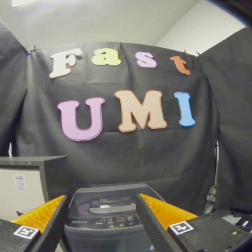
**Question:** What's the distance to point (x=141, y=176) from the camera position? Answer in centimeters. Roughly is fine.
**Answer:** It's about 80 centimeters away.

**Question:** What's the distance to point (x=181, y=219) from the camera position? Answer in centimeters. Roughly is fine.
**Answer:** It's about 8 centimeters away.

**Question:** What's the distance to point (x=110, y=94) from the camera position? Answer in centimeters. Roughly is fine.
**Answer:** It's about 90 centimeters away.

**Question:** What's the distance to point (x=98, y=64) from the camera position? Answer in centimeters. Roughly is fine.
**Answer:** It's about 99 centimeters away.

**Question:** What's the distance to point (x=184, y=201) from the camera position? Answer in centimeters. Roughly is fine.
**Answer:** It's about 82 centimeters away.

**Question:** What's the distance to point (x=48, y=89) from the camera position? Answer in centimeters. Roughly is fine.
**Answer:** It's about 84 centimeters away.

